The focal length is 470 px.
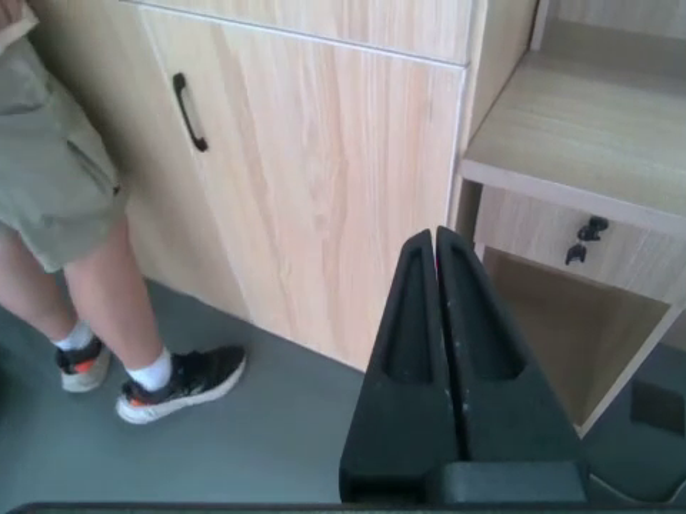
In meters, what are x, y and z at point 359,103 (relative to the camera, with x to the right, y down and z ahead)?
(0.018, -0.175, 0.538)

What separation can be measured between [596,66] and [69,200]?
2.537 feet

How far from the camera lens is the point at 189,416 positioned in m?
1.045

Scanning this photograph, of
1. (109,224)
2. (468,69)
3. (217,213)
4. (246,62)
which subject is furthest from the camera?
(217,213)

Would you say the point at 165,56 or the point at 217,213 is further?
the point at 217,213

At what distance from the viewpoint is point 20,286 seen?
0.872 metres

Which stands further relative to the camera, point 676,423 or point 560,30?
point 676,423

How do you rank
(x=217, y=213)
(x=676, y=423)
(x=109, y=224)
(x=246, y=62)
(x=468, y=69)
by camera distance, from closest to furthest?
(x=468, y=69) < (x=246, y=62) < (x=109, y=224) < (x=217, y=213) < (x=676, y=423)

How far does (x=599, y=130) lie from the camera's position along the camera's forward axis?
55.2 cm

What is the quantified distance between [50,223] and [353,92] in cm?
45.3

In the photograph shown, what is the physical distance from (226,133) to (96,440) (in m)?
0.768

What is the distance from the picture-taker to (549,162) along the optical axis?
20.39 inches

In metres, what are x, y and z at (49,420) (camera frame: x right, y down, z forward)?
(-0.652, 0.367, 1.069)

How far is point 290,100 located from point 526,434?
22.23 inches

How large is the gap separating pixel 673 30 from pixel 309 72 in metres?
0.601

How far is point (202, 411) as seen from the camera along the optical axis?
104.7cm

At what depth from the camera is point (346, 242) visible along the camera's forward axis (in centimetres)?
72.1

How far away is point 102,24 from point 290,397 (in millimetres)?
777

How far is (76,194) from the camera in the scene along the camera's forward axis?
2.194 feet

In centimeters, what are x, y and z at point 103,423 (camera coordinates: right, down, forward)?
(-52.9, 37.2, 105.3)

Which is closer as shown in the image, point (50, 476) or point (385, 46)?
point (385, 46)

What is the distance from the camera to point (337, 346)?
97.5 centimetres

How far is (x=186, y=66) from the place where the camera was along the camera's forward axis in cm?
61.4
